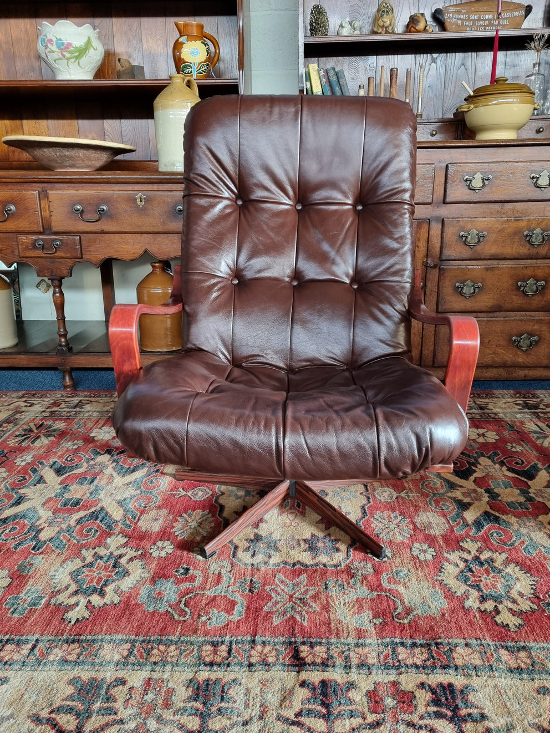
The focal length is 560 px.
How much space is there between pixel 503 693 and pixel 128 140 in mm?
2422

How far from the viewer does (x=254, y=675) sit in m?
0.92

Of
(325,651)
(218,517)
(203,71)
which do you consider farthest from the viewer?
(203,71)

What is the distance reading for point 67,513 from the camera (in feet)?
4.53

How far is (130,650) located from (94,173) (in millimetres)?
1652

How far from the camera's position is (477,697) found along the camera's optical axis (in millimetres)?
868

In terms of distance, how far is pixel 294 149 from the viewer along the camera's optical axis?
1.53m

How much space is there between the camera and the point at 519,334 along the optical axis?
214 cm

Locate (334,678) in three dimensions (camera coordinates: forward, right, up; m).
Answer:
(0.91, 0.09, -0.50)

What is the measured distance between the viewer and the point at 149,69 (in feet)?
7.92

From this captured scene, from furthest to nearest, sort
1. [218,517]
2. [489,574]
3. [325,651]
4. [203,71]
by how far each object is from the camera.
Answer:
[203,71]
[218,517]
[489,574]
[325,651]

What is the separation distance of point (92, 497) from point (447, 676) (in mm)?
936

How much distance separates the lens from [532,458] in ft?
5.37

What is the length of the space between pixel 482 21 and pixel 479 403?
147 cm

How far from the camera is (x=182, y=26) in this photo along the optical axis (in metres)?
2.14

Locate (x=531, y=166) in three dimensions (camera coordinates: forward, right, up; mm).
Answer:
(1982, 903, 704)

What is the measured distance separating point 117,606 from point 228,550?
26 cm

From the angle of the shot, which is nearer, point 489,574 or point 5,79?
point 489,574

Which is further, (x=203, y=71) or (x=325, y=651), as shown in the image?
(x=203, y=71)

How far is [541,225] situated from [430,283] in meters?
0.43

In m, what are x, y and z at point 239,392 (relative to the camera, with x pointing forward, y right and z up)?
(1.18, -0.07, -0.05)

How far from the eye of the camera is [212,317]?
151 cm

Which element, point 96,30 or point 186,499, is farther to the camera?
point 96,30
